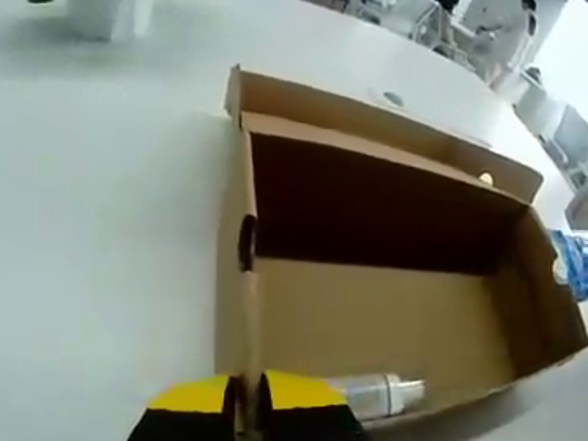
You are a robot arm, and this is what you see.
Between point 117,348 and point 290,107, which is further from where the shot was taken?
Point 290,107.

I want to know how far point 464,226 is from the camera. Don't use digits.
Twenty-eight centimetres.

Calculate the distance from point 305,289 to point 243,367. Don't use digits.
Thirteen centimetres.

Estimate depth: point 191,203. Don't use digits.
Twenty-five centimetres.

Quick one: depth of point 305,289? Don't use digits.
Twenty-three centimetres.

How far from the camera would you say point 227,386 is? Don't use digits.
Ten centimetres.

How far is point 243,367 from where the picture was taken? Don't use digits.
Eleven centimetres.

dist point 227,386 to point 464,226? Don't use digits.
Twenty-five centimetres.

